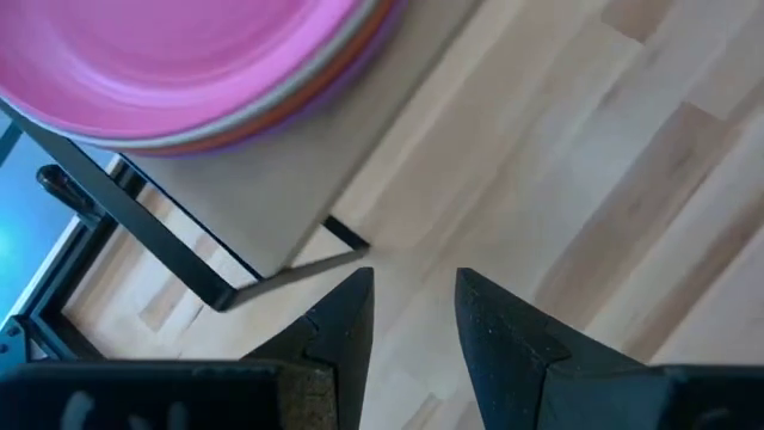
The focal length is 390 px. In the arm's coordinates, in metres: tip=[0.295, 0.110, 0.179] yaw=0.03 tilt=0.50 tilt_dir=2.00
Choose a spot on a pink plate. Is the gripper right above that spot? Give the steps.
Pink plate: pixel (125, 69)
Spot straight below the gripper: (451, 269)
Offset right in the image ≈ -0.110 m
Offset up in the image ≈ 0.078 m
Image right, in the arm's axes = (cos(yaw), sin(yaw)) = (cos(0.03), sin(0.03)) = (1.000, 0.030)
Image up, in the arm's axes = (-sin(yaw), cos(yaw)) = (-0.030, 1.000)
Move = offset right · image right + offset up · image up = -0.110 · (1.000, 0.030) + 0.078 · (-0.030, 1.000) = (-0.112, 0.075) m
Target = tip + move = (0.295, 0.110) + (-0.112, 0.075) = (0.183, 0.185) m
Length of the move = √((-0.112)² + 0.075²) = 0.135 m
Lined up (within 0.02 m)? 0.135 ≥ 0.02, so no
